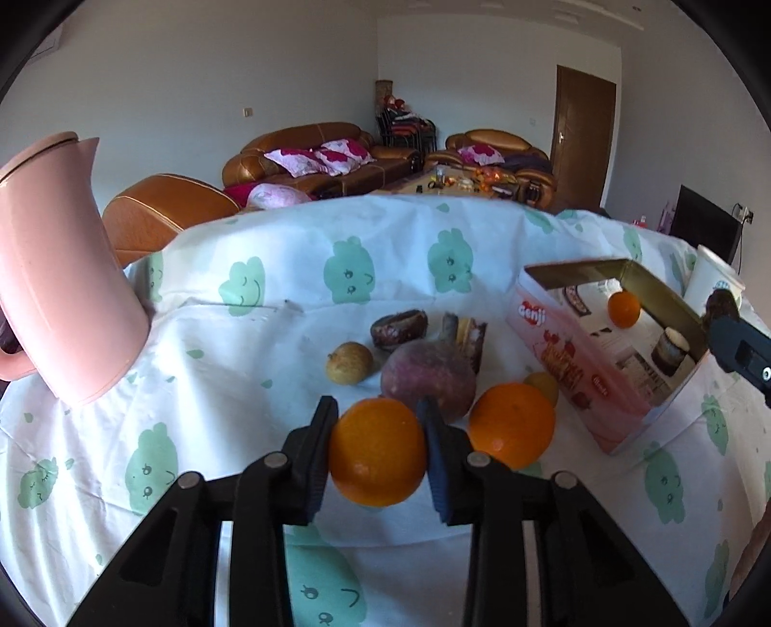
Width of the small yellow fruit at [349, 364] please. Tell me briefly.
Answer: Best guess: 2.8 centimetres.
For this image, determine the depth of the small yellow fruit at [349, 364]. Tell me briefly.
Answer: The small yellow fruit at [349, 364] sits about 17.4 centimetres away.
